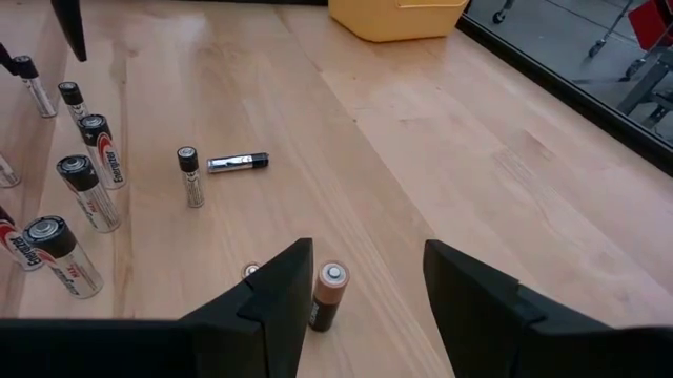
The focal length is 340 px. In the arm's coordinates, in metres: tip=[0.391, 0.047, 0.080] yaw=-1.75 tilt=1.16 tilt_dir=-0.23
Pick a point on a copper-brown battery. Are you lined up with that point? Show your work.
Copper-brown battery: at (328, 294)
Where the gripper would land if lowered vertically: (340, 355)
Gap right in the image ≈ -0.009 m
Gap up in the image ≈ 0.011 m
Image right, in the arm's axes = (cos(yaw), sin(yaw)) = (cos(-1.75), sin(-1.75)) = (-0.178, -0.984)
Image up, in the arm's axes = (-sin(yaw), cos(yaw)) = (0.984, -0.178)
Move = gap right * image right + gap up * image up = -0.009 * (-0.178, -0.984) + 0.011 * (0.984, -0.178) = (0.012, 0.007) m
New position = tip + move = (0.391, 0.047) + (0.012, 0.007) = (0.403, 0.054) m
Length of the move = sqrt(0.012^2 + 0.007^2) = 0.014 m
Lined up (within 0.02 m)? 0.014 < 0.02, so yes
